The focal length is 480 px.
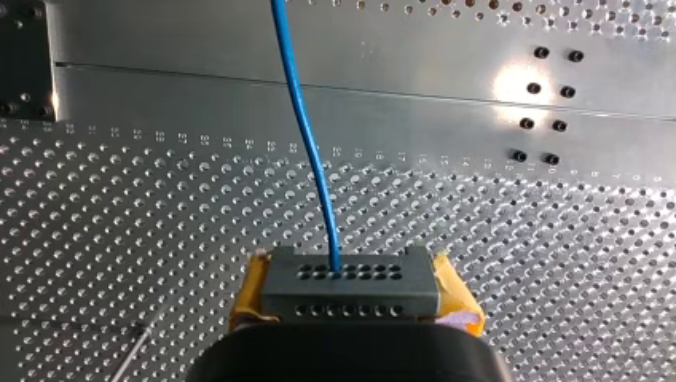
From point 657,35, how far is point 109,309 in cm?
56.8

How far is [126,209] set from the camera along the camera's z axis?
455 mm

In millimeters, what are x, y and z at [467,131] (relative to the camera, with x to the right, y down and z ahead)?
(115, -66, 433)

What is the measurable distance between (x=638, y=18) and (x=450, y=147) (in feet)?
0.611

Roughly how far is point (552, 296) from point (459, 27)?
27.9 cm

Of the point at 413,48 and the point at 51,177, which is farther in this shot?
the point at 51,177

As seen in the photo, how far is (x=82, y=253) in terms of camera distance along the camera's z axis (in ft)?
1.538

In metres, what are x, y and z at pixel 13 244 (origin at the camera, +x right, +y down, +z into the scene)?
(-0.315, 0.039, 0.465)

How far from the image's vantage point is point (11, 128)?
0.431m

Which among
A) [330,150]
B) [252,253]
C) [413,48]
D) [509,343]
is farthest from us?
[509,343]

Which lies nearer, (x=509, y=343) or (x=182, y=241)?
(x=182, y=241)

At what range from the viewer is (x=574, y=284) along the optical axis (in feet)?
1.587

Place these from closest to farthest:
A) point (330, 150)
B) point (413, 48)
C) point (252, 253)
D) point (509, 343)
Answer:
point (413, 48) → point (330, 150) → point (252, 253) → point (509, 343)

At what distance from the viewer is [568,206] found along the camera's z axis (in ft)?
1.496

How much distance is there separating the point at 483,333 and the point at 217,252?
0.931 feet

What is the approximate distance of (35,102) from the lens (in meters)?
0.419

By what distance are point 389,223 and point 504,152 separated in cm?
12.4

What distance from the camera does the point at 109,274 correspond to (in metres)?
0.475

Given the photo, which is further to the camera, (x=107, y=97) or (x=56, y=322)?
(x=56, y=322)

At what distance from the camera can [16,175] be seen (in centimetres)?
44.5

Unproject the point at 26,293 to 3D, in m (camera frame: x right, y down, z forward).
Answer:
(-0.314, 0.089, 0.481)

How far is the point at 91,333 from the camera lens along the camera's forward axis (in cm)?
49.6

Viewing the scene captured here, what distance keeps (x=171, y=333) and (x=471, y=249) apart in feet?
1.039
